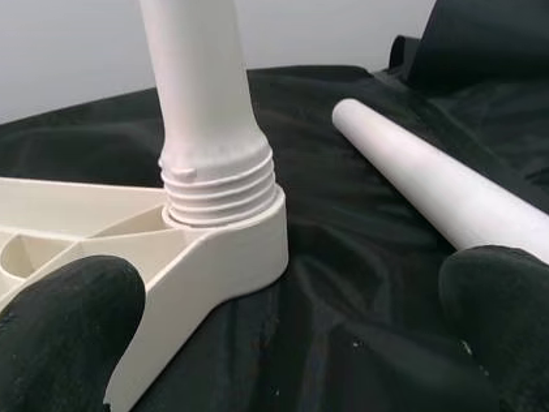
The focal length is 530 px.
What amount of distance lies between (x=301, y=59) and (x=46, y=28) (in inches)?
10.87

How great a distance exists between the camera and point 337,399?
0.175 m

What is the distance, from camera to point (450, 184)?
0.234 meters

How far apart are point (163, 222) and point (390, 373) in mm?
108

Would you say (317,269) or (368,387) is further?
(317,269)

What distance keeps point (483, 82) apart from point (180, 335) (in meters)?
0.329

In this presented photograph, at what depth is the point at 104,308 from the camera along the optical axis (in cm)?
8.3

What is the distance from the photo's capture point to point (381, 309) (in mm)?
214

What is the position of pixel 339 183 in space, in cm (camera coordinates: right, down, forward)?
(4.0, -1.4, 32.9)

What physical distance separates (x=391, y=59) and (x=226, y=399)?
46.3 centimetres

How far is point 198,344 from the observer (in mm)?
205

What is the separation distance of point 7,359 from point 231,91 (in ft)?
0.518

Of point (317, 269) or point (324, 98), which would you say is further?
point (324, 98)

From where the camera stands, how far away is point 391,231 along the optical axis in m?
0.271

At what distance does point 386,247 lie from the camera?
257 mm

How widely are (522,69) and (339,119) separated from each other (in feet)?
0.443

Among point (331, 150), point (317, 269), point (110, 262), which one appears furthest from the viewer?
point (331, 150)

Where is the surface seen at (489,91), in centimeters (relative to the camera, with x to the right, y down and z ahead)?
(16.5, -8.7, 41.5)

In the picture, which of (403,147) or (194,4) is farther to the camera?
(403,147)

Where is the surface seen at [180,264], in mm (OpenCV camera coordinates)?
(-33, 20, 184)

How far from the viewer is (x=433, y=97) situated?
1.479ft

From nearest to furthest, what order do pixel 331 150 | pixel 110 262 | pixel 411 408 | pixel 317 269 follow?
pixel 110 262, pixel 411 408, pixel 317 269, pixel 331 150

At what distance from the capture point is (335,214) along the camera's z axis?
0.292 m
